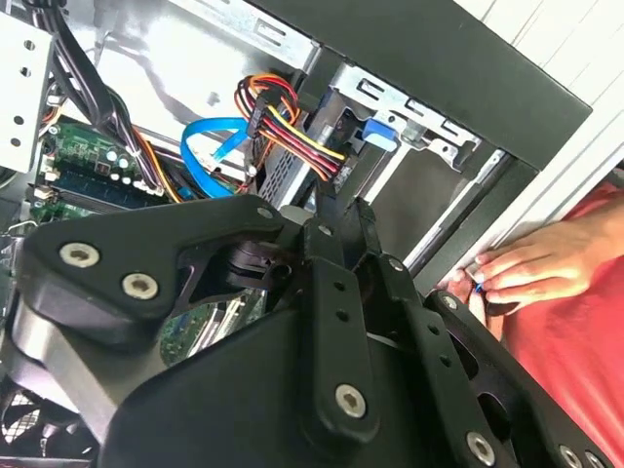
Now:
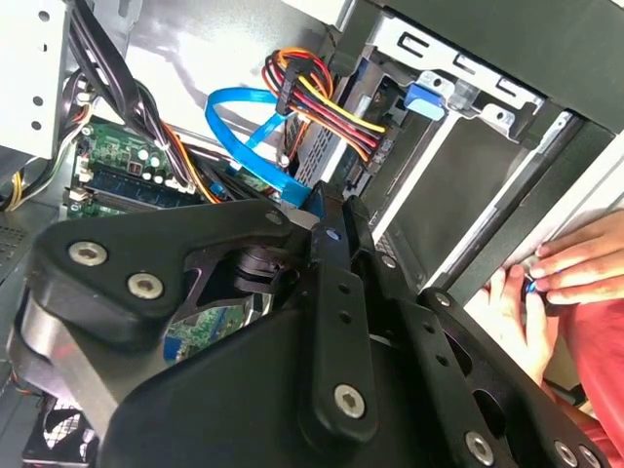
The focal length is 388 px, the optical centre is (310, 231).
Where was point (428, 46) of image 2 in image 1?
[383, 91]
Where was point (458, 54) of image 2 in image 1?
[409, 99]
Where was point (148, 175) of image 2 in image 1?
[116, 176]
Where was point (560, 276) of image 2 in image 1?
[498, 277]
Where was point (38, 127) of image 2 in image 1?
[17, 143]
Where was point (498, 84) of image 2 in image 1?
[443, 125]
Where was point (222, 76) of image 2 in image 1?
[193, 83]
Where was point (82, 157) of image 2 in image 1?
[48, 156]
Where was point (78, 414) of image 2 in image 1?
[38, 411]
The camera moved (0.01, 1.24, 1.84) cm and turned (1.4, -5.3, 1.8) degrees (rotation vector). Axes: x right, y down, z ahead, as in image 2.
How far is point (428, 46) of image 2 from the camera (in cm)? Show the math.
Match in image 1: (383, 91)
Lens distortion: small
Corrected for the turn = (383, 91) rotated by (-1.4, 5.3, -1.8) degrees = (416, 96)
Shift in y = 96 - 46 = 50 px
Pixels from centre = 96 - 231 = -135 px
Depth = (focal length * move down - pixels from centre * move ahead) / shift = (388 * 1.24 - (-135) * 1.84) / 50 = (481.12 - (-248.4)) / 50 = 729.52 / 50 = 14.6 cm
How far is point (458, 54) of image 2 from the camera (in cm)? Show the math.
Match in image 1: (409, 99)
Lens distortion: small
Corrected for the turn = (409, 99) rotated by (-1.4, 5.3, -1.8) degrees = (443, 102)
Shift in y = 102 - 54 = 48 px
Pixels from centre = 102 - 231 = -129 px
Depth = (focal length * move down - pixels from centre * move ahead) / shift = (388 * 1.24 - (-129) * 1.84) / 48 = (481.12 - (-237.36)) / 48 = 718.48 / 48 = 15.0 cm
